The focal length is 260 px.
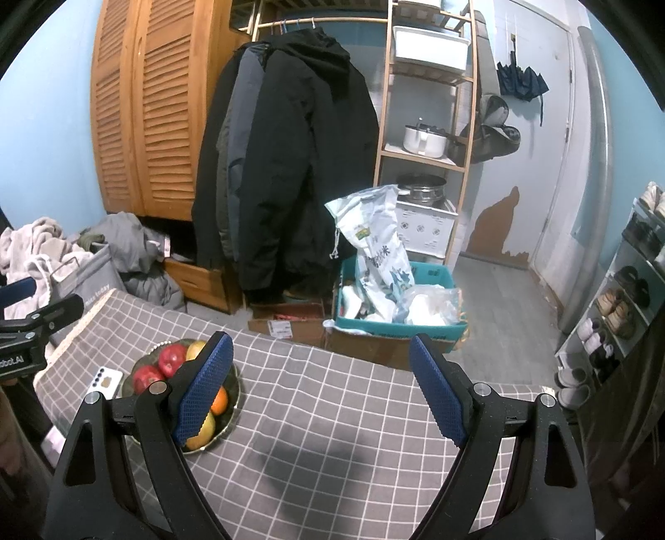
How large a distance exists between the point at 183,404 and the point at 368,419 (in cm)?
40.7

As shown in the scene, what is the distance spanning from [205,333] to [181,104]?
0.70m

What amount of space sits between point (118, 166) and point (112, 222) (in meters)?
0.26

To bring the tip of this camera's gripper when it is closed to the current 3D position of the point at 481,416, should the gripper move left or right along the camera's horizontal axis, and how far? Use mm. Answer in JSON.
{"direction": "right", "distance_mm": 47}

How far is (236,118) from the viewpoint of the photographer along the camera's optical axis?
559 mm

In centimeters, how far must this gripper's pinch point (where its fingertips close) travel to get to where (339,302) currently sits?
52.0

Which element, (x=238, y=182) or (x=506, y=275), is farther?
(x=506, y=275)

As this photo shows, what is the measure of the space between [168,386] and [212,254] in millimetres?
749

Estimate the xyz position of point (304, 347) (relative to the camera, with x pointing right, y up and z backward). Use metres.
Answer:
(-0.033, -0.155, -0.489)

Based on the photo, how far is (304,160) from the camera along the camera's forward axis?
60.6 cm

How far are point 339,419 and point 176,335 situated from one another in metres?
0.39

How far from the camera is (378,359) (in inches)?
26.80

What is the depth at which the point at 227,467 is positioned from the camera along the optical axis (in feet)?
0.91

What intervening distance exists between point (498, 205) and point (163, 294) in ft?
6.44

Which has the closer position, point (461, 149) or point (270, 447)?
point (270, 447)

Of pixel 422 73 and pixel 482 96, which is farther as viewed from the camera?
pixel 422 73

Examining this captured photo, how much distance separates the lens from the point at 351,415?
0.39 metres

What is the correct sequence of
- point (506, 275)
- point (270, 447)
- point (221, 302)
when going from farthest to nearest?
point (506, 275), point (221, 302), point (270, 447)

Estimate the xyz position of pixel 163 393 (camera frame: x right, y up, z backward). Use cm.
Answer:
(-5.3, -4.1, -6.6)

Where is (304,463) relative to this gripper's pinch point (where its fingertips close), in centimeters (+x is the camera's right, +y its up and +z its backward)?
(-2.8, -26.2, -18.0)

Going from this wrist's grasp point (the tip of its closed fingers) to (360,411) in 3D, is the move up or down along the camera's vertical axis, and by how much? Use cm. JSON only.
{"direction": "down", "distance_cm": 21.4}

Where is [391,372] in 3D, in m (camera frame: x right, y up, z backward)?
(0.131, -0.196, -0.443)

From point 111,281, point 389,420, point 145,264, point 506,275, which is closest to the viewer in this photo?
point 389,420

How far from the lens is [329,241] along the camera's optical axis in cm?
70.3

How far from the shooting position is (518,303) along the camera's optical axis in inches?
47.82

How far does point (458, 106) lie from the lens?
2.509 feet

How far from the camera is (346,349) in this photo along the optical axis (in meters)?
0.67
